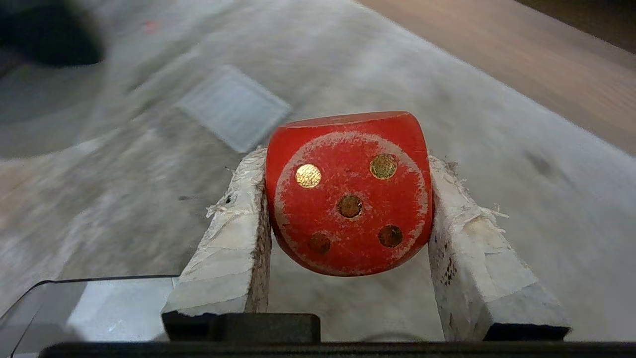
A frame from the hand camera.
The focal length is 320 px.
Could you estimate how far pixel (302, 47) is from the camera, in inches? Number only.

35.5

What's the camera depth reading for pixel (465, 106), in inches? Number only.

30.5

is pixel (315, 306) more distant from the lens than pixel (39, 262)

no

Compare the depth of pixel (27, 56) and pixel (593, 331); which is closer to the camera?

pixel (593, 331)

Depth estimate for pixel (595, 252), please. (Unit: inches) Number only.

24.5

